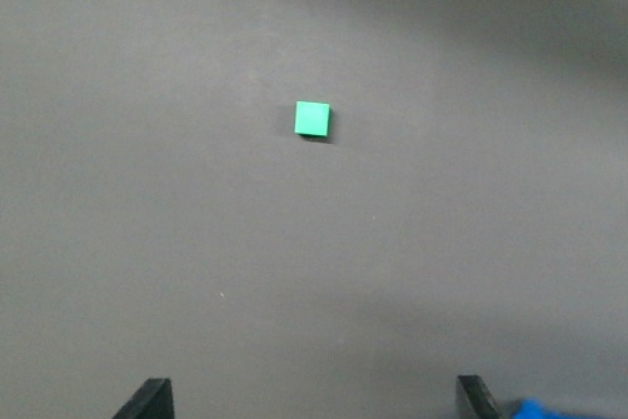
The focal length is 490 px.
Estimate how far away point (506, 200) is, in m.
0.588
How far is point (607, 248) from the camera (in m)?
0.595
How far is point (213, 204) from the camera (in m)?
0.589
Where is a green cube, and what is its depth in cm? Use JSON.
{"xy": [313, 114], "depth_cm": 54.2}
